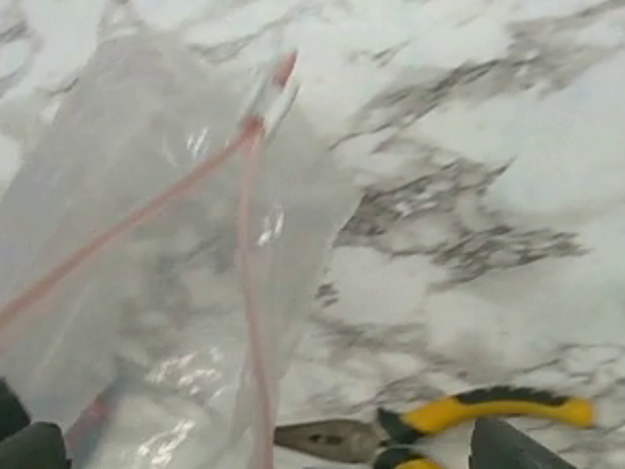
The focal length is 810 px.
Q1. Let me know the depth of the point at [83, 27]. Reply in plain English.
A1. I'd say 55.4 cm.

Q2. How far is the point at [438, 155] from where the picture was taken? Reply in plain English.
A2. About 41.2 cm from the camera.

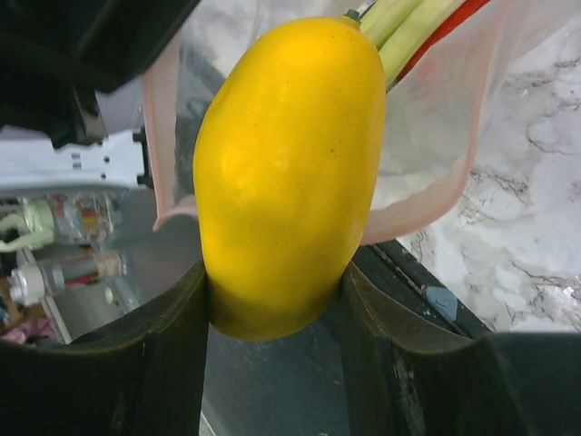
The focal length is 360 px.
Q3. Let me know the depth of the point at [396, 317]. Reply in plain English.
A3. I'd say 8.4 cm.

Q4. How far is the point at [35, 272] from where the picture was taken? Reply in plain English.
A4. About 66.4 cm from the camera.

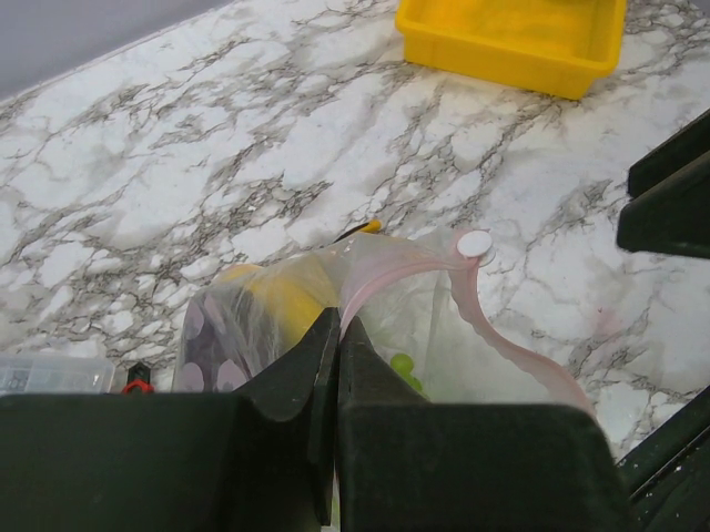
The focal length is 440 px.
Q5. Let me know the depth of the point at [297, 396]. Reply in plain English.
A5. I'd say 7.8 cm.

Q6. How far is the point at [670, 259] from where the picture was taken? Reply in plain English.
A6. About 43.9 cm from the camera.

